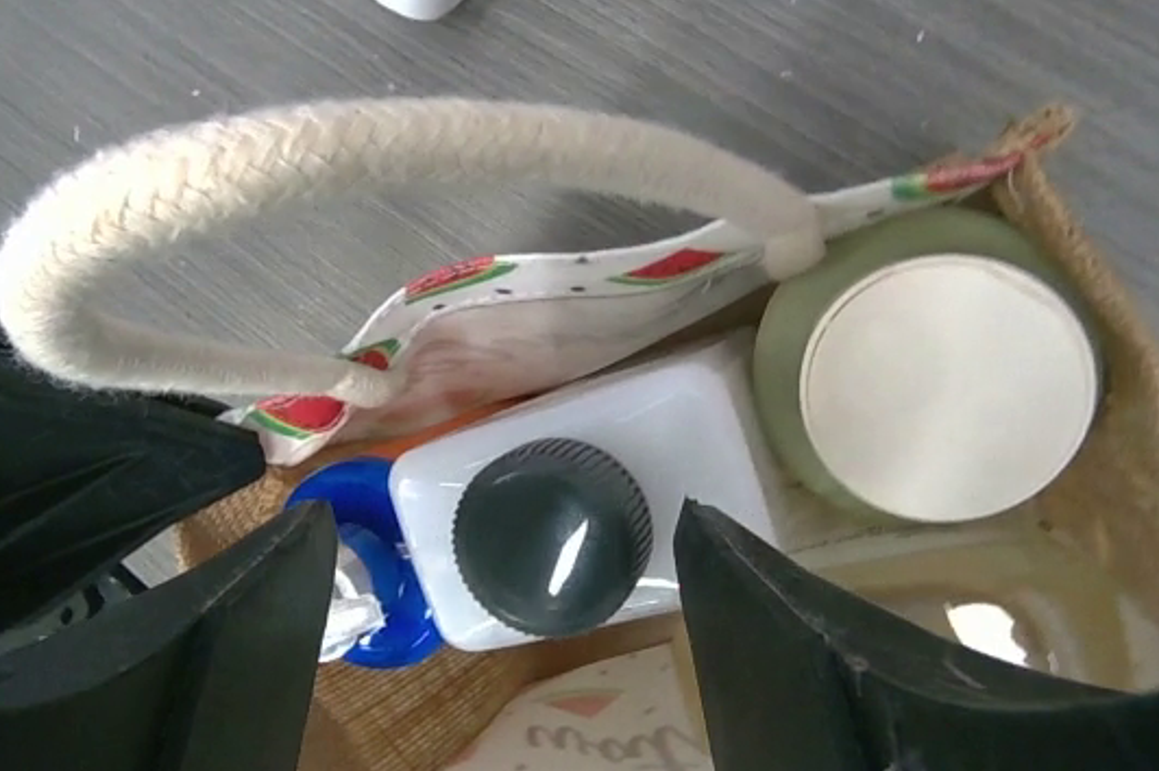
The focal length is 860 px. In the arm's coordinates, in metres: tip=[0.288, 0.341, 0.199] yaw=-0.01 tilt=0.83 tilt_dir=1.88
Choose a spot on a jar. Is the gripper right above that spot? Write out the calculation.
Jar: at (948, 377)
Where the gripper would land: (509, 517)
Offset right in the image ≈ 0.073 m
Offset up in the image ≈ 0.025 m
Image right, in the arm's axes = (cos(yaw), sin(yaw)) = (cos(-0.01), sin(-0.01)) = (1.000, -0.010)
Image up, in the arm's axes = (-sin(yaw), cos(yaw)) = (0.010, 1.000)
Move = offset right × image right + offset up × image up = 0.073 × (1.000, -0.010) + 0.025 × (0.010, 1.000) = (0.073, 0.024) m
Goal = tip + move = (0.288, 0.341) + (0.073, 0.024) = (0.361, 0.365) m
Length of the move = √(0.073² + 0.024²) = 0.077 m
Lined up (within 0.02 m)? 0.077 ≥ 0.02, so no
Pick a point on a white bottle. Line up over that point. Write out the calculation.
White bottle: at (669, 432)
Where the gripper would land: (509, 517)
Offset right in the image ≈ 0.026 m
Offset up in the image ≈ 0.014 m
Image right, in the arm's axes = (cos(yaw), sin(yaw)) = (cos(-0.01), sin(-0.01)) = (1.000, -0.010)
Image up, in the arm's axes = (-sin(yaw), cos(yaw)) = (0.010, 1.000)
Move = offset right × image right + offset up × image up = 0.026 × (1.000, -0.010) + 0.014 × (0.010, 1.000) = (0.026, 0.014) m
Goal = tip + move = (0.288, 0.341) + (0.026, 0.014) = (0.314, 0.355) m
Length of the move = √(0.026² + 0.014²) = 0.030 m
Already lined up (within 0.02 m)? 0.030 ≥ 0.02, so no
